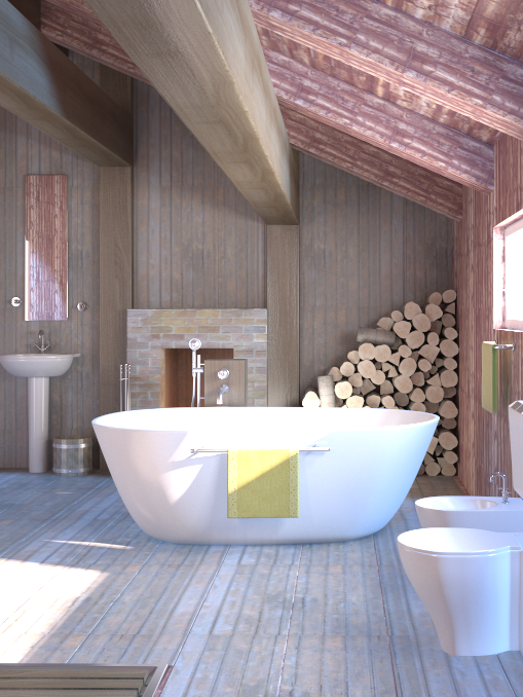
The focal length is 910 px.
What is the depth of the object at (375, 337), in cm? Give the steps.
Edge pixels: (357, 334), (398, 339)
Physical span ≈ 32.5 cm
Span in pixels = √((398 − 357)² + (339 − 334)²) = 41 px
Distance from the camera = focal length × physical span / span in pixels = 910 × 32.5 / 41 = 721.3 cm
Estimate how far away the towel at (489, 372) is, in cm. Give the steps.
Edge pixels: (489, 341), (489, 412)
Physical span ≈ 37.6 cm
Span in pixels = 412 − 341 = 71 px
Distance from the camera = focal length × physical span / span in pixels = 910 × 37.6 / 71 = 481.9 cm
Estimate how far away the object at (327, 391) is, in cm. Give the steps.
Edge pixels: (325, 375), (328, 407)
Physical span ≈ 24.9 cm
Span in pixels = √((328 − 325)² + (407 − 375)²) = 32 px
Distance from the camera = focal length × physical span / span in pixels = 910 × 24.9 / 32 = 708.1 cm
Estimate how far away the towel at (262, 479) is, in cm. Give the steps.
Edge pixels: (227, 483), (298, 483)
Physical span ≈ 36.6 cm
Span in pixels = 298 − 227 = 71 px
Distance from the camera = focal length × physical span / span in pixels = 910 × 36.6 / 71 = 469.1 cm
